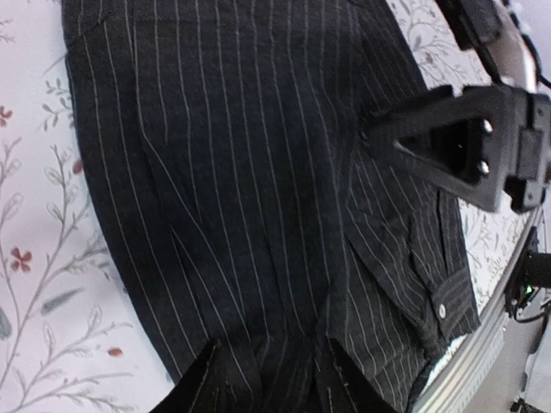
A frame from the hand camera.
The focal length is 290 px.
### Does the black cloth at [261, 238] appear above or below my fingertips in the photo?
above

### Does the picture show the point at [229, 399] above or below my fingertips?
below

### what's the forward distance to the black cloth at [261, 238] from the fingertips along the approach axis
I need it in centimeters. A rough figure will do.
7 cm

